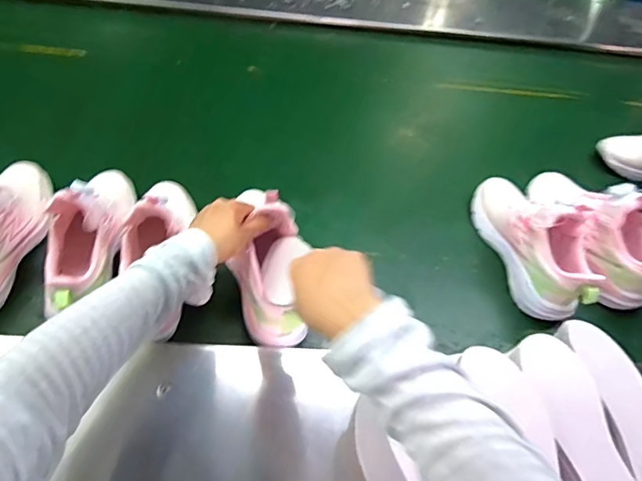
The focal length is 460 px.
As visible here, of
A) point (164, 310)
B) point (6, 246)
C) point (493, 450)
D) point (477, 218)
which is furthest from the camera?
point (477, 218)

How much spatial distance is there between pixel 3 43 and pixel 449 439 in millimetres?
1125

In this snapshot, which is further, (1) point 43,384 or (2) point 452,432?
(1) point 43,384

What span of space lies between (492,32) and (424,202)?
23.54 inches

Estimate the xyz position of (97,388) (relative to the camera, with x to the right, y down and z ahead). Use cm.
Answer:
(-21.3, 14.1, 41.8)

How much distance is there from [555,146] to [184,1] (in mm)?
836

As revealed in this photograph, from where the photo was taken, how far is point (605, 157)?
95.0 cm

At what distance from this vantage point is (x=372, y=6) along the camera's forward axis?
1.123m

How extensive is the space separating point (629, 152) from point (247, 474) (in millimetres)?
868

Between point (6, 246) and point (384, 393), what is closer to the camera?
point (384, 393)

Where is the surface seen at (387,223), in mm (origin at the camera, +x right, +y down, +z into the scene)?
(107, -31, 809)

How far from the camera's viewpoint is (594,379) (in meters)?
0.569

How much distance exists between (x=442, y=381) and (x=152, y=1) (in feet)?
3.191

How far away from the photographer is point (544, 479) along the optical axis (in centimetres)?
30.7

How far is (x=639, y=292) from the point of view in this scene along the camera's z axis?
74.3cm

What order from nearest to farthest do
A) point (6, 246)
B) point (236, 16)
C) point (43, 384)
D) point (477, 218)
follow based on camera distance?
point (43, 384)
point (6, 246)
point (477, 218)
point (236, 16)

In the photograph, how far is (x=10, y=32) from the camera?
0.906m

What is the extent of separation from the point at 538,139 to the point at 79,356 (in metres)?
0.961

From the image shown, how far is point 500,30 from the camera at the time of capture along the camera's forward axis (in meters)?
1.179

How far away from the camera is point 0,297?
54.9 centimetres

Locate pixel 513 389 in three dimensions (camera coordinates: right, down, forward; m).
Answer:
(0.187, 0.148, 0.509)

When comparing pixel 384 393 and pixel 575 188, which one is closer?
pixel 384 393

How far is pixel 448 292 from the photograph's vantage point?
739 mm
